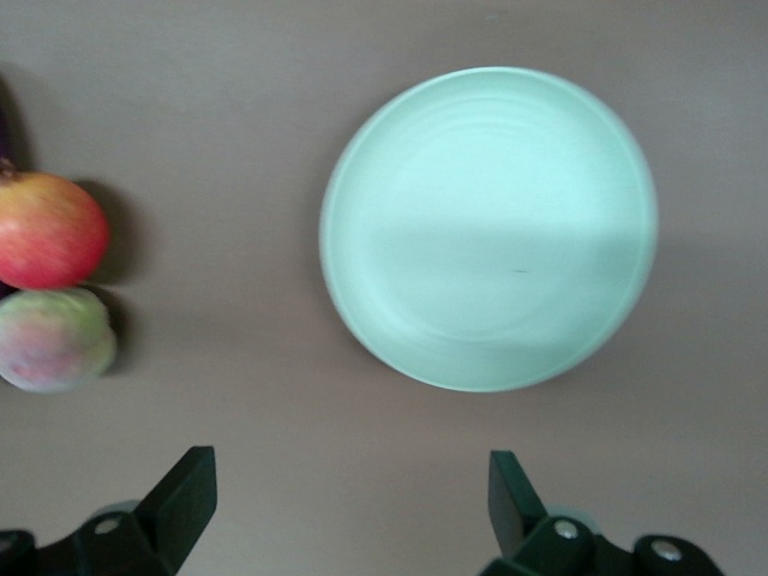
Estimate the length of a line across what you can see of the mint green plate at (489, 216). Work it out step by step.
Physical span ≈ 22.9 cm
Edge pixels: (488, 67), (488, 390)
Span in pixels = 390 - 67 = 323 px
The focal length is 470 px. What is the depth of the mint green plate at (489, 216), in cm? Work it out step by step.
Distance from the camera = focal length · physical span / span in pixels = 470 · 22.9 / 323 = 33.3 cm
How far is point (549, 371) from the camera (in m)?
0.349
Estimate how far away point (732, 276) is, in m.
0.349
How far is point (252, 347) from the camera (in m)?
0.377
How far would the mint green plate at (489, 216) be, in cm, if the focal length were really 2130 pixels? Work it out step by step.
Distance from the camera = focal length · physical span / span in pixels = 2130 · 22.9 / 323 = 151.0 cm
